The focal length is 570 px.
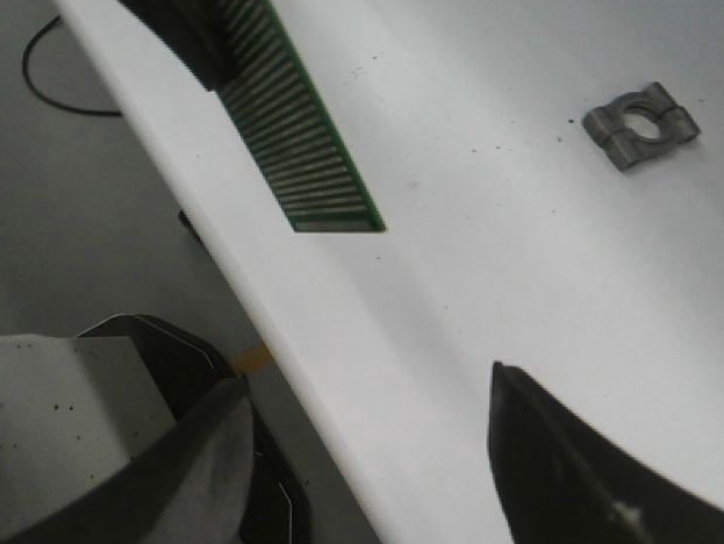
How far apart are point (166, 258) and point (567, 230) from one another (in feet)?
3.522

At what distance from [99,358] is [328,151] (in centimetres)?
76.6

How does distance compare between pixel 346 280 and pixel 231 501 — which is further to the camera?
pixel 346 280

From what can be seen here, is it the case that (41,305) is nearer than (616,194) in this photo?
No

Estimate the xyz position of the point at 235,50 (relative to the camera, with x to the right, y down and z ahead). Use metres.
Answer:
(-0.031, -0.054, 0.139)

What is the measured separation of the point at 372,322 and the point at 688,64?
0.255 metres

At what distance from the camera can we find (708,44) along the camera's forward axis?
1.173 ft

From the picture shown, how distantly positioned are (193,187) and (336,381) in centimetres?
12.9

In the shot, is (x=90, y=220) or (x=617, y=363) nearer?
(x=617, y=363)

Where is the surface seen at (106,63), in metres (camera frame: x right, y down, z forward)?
(-0.148, -0.121, 0.332)

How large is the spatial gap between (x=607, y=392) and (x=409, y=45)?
0.225 meters

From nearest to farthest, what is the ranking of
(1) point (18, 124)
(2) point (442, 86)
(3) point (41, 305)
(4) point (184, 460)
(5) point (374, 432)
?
1. (4) point (184, 460)
2. (5) point (374, 432)
3. (2) point (442, 86)
4. (3) point (41, 305)
5. (1) point (18, 124)

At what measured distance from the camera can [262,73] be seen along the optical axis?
0.134 metres

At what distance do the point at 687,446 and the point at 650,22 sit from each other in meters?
0.256

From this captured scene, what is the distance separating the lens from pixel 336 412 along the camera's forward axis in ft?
0.894

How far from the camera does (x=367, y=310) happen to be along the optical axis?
0.290m

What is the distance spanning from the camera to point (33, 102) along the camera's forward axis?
4.450 feet

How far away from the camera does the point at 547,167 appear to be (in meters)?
0.323

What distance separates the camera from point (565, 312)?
0.969 ft

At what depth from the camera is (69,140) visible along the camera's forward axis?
132.7 cm

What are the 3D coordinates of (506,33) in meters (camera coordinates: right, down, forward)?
(0.089, -0.148, 0.353)

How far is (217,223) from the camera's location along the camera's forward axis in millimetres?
301

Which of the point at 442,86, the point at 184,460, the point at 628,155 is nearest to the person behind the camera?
the point at 184,460
